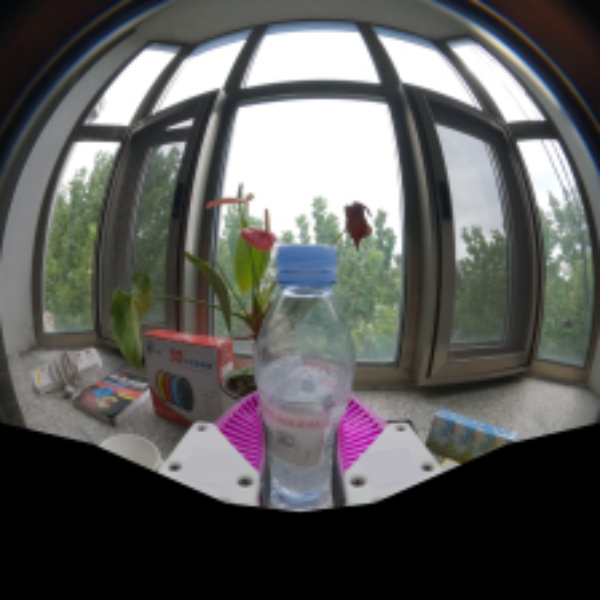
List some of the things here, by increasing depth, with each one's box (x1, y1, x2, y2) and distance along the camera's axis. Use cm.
1. blue and yellow box: [426, 410, 517, 463]; 31.7 cm
2. potted anthurium plant: [110, 188, 372, 399]; 33.6 cm
3. red and white box: [145, 329, 233, 426]; 41.0 cm

